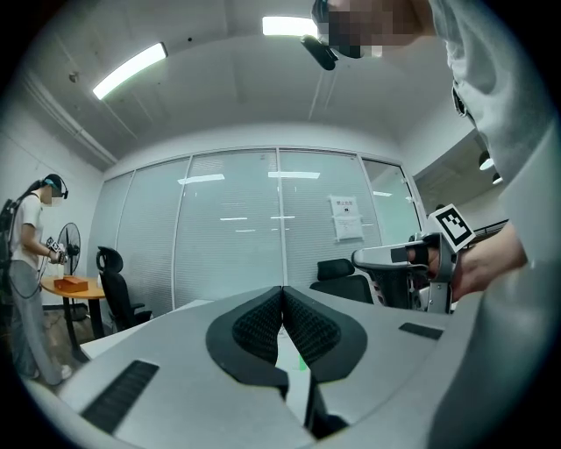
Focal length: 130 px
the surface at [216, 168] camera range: 1.48 m
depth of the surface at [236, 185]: 1.43 m
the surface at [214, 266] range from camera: 1.19 m
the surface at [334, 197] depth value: 1.48 m
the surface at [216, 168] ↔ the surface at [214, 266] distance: 1.14 m
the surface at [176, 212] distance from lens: 1.30 m
